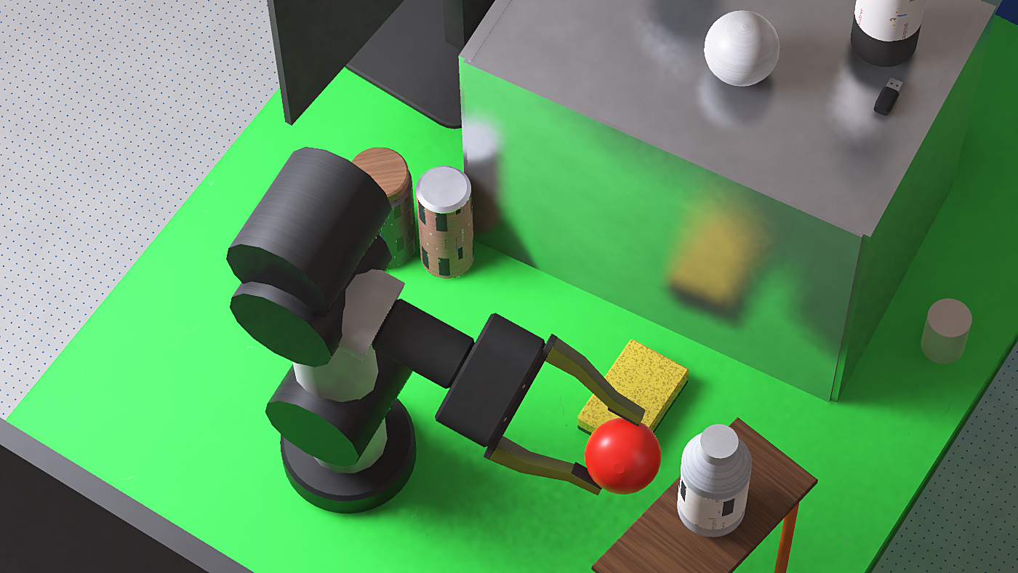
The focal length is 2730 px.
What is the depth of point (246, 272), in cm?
225.2
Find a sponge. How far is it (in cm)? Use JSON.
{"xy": [640, 385], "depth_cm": 261.5}
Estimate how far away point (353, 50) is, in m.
2.649
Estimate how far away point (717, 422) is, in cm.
262.2
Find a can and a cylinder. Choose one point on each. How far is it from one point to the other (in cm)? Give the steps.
Can: at (445, 222), depth: about 260.5 cm
Cylinder: at (946, 331), depth: about 260.7 cm
Offset across the image: about 49.0 cm
Depth offset = 260.7 - 260.5 = 0.2 cm
Straight-line distance = sqrt(offset across the image^2 + depth offset^2) = sqrt(49.0^2 + 0.2^2) = 49.0 cm
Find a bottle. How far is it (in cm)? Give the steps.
Position in the image: (714, 481)
Edges: (680, 476), (748, 484)
Size in the image = sqrt((748 - 680)^2 + (484 - 476)^2) = 68 px
Physical size: about 5.5 cm
Distance from the camera = focal length * physical size / size in the image = 2730 * 5.5 / 68 = 220.8 cm
